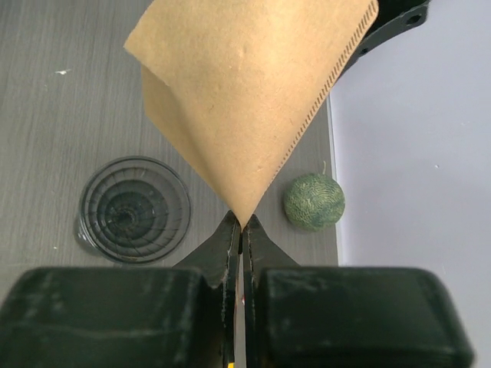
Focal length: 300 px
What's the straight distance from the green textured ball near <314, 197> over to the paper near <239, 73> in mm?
476 mm.
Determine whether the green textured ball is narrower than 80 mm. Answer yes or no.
No.
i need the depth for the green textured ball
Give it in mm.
562 mm.
